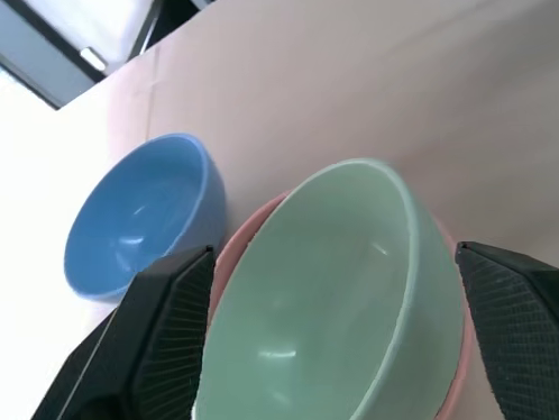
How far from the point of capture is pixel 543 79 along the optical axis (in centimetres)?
25.4

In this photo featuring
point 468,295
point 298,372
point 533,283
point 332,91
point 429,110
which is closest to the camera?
point 533,283

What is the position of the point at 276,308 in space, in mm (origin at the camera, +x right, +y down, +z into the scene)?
(-1, 52, 231)

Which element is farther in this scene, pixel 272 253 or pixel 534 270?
pixel 272 253

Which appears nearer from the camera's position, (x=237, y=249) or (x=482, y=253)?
(x=482, y=253)

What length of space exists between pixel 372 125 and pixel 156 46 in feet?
1.451

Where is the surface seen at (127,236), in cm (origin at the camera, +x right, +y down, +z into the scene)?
(-12.2, 2.2, 36.0)

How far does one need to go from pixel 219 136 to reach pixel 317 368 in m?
0.254

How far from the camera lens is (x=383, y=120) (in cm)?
30.6

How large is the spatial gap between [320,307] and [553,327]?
0.172 metres

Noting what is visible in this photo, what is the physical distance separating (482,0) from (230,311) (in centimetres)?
28.2

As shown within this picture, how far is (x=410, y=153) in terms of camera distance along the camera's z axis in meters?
0.275

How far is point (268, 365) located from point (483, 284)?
155 millimetres

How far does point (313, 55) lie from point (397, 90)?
0.364ft

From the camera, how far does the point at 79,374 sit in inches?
2.44

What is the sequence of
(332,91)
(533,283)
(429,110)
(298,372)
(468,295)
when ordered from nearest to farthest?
(533,283) < (468,295) < (298,372) < (429,110) < (332,91)

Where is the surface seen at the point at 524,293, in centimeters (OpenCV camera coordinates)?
(4.1, 1.4, 7.1)

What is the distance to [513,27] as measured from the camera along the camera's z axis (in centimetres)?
28.7

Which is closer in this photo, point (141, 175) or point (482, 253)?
point (482, 253)

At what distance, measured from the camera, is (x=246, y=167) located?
0.360m

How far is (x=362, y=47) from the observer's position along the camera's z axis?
363 millimetres

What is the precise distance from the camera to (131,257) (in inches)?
13.78

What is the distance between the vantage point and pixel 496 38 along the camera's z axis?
289mm
